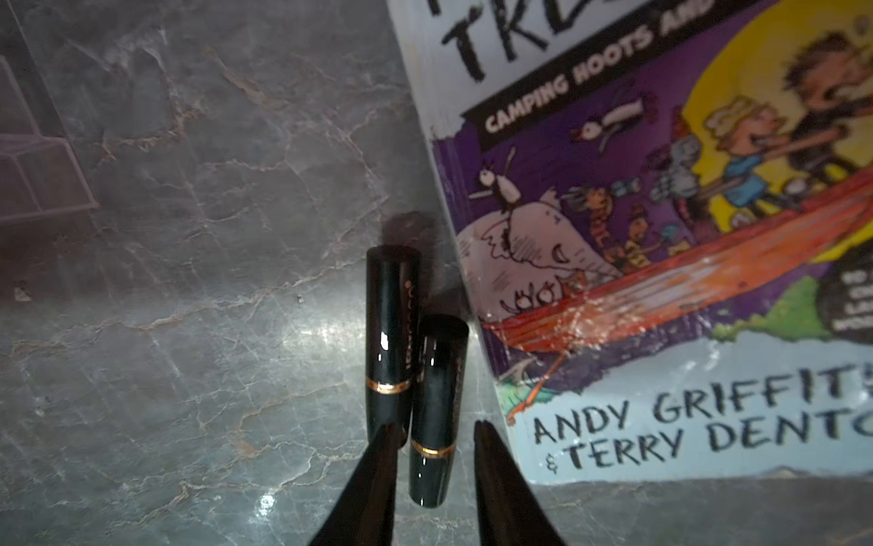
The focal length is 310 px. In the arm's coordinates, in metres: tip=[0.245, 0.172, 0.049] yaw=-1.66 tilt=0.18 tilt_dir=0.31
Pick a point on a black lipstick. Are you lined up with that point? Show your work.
Black lipstick: at (444, 331)
Where the gripper would land: (437, 388)
Error right in the image: about 0.001 m
Error up in the image: about 0.020 m
Image right, in the arm's axes = (cos(yaw), sin(yaw)) = (cos(-1.66), sin(-1.66)) = (-0.089, -0.996)
Image up, in the arm's axes = (-sin(yaw), cos(yaw)) = (0.996, -0.089)
Move = error right * image right + error up * image up = 0.001 * (-0.089, -0.996) + 0.020 * (0.996, -0.089) = (0.020, -0.003) m
Goal = tip + move = (0.245, 0.172) + (0.020, -0.003) = (0.265, 0.169) m
Length of the move = sqrt(0.020^2 + (-0.003)^2) = 0.02022 m
Lined up (within 0.02 m)? 0.02022 >= 0.02, so no
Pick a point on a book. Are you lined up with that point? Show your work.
Book: at (650, 141)
Where the gripper would land: (437, 388)
Error right in the image: about 0.055 m
Error up in the image: about 0.083 m
Image right, in the arm's axes = (cos(yaw), sin(yaw)) = (cos(-1.66), sin(-1.66)) = (-0.089, -0.996)
Image up, in the arm's axes = (-sin(yaw), cos(yaw)) = (0.996, -0.089)
Move = error right * image right + error up * image up = 0.055 * (-0.089, -0.996) + 0.083 * (0.996, -0.089) = (0.078, -0.062) m
Goal = tip + move = (0.245, 0.172) + (0.078, -0.062) = (0.323, 0.110) m
Length of the move = sqrt(0.078^2 + (-0.062)^2) = 0.100 m
Lined up (within 0.02 m)? 0.100 >= 0.02, so no
